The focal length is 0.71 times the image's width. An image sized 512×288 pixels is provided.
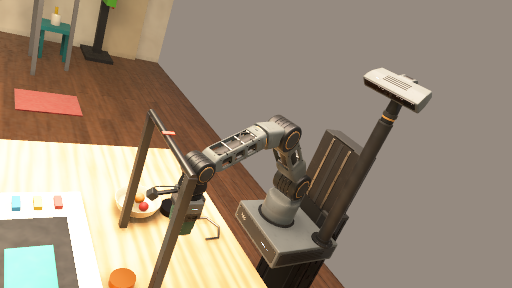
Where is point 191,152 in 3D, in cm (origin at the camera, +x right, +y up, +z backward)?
(-16.9, -2.2, -96.2)

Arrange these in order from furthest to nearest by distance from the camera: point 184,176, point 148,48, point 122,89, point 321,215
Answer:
point 148,48, point 122,89, point 321,215, point 184,176

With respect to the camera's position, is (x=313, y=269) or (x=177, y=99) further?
(x=177, y=99)

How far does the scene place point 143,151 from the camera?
46.33 inches

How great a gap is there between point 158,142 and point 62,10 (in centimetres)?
282.3

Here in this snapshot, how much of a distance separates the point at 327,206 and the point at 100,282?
2.905 ft

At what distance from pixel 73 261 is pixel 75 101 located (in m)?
3.099

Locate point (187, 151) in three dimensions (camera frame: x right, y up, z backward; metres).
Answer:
(-0.688, -0.075, -3.693)

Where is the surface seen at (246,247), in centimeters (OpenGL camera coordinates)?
(-7.0, -76.0, -270.0)

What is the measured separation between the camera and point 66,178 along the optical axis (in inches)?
56.26

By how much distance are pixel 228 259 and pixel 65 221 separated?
1.859 ft

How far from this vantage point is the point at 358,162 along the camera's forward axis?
1306 mm

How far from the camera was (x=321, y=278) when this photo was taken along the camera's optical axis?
2.690 m

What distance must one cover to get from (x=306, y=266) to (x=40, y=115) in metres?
2.873

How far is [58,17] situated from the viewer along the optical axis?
442.8cm

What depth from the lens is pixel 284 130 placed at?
1.131m

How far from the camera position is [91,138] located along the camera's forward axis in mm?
3271

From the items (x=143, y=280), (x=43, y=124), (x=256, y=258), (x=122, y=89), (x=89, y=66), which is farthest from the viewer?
(x=89, y=66)

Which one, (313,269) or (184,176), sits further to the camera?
(313,269)

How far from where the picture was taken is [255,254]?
266.6cm

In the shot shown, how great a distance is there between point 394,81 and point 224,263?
853 mm

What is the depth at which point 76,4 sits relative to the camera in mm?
4100
